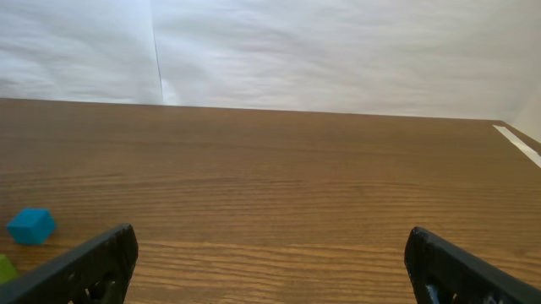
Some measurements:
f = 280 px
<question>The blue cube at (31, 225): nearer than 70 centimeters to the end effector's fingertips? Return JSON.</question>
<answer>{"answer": true}</answer>
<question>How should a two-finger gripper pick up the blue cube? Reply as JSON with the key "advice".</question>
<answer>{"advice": "Move left over the cube, line the fingers up with two opposite faces, then close gently and lift straight up."}</answer>
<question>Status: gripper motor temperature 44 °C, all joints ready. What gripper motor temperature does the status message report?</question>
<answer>The gripper motor temperature is 44 °C.</answer>
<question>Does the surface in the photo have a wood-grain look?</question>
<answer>Yes, it does.</answer>
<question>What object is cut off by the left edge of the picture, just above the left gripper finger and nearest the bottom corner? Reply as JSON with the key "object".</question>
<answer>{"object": "green block"}</answer>
